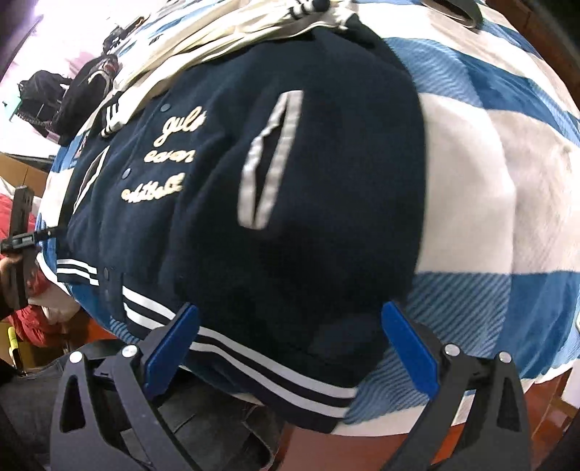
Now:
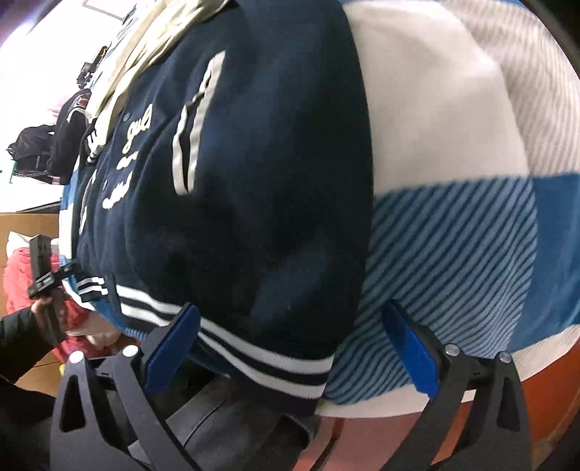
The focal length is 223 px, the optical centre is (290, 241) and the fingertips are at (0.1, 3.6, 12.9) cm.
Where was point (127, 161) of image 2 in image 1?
[159, 158]
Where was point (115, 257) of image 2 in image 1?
[131, 257]
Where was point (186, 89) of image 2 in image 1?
[250, 111]
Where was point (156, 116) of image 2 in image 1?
[210, 126]
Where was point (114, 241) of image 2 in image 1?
[134, 240]
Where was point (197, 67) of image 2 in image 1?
[266, 92]
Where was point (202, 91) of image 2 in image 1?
[276, 125]
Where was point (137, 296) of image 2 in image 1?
[152, 307]
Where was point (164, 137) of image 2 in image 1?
[228, 158]
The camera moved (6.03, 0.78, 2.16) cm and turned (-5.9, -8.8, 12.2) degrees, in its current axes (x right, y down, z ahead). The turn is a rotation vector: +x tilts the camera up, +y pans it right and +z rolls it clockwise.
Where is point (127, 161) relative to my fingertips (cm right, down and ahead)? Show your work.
In image 1: (159, 158)
Lens distortion: too large to triangulate
Depth: about 19.7 cm
Right of the camera: about -19.1 cm
Down from the camera: about -9.3 cm
Offset = (right, down, depth) - fingertips = (-19.1, -9.3, 19.7) - (0.1, 3.6, 12.9) = (-19.2, -12.9, 6.8) cm
Between the fingers? no
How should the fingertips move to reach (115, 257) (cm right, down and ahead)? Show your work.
In image 1: (131, 257)
Lens distortion: too large to triangulate
Depth: about 17.1 cm
Right of the camera: about -17.5 cm
Down from the camera: about 1.6 cm
Offset = (right, down, depth) - fingertips = (-17.5, 1.6, 17.1) - (0.1, 3.6, 12.9) = (-17.6, -2.0, 4.2) cm
Between the fingers? no
